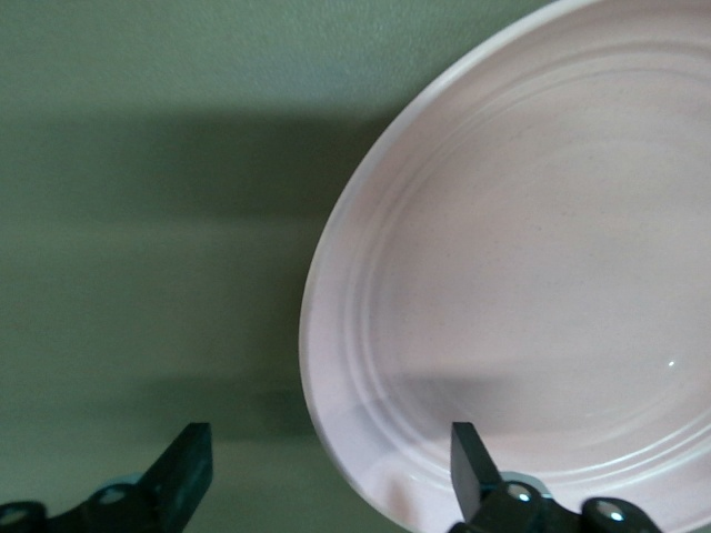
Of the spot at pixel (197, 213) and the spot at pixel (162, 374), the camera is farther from the spot at pixel (162, 374).
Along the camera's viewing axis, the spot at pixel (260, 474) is 174 mm out.
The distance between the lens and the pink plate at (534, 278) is 146 mm.
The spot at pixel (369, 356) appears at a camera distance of 154 mm.
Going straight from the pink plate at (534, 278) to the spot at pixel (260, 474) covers 131 mm.
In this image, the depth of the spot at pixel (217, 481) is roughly 174 mm.
